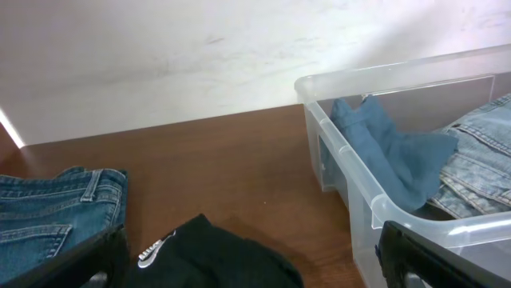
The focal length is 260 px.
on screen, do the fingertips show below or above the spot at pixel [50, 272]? Above.
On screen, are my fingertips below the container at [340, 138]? Yes.
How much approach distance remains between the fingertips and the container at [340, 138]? 122 millimetres.
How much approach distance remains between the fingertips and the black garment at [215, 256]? 100 millimetres.
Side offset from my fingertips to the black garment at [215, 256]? Left: 37 millimetres.
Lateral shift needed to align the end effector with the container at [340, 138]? Right: 69 millimetres.
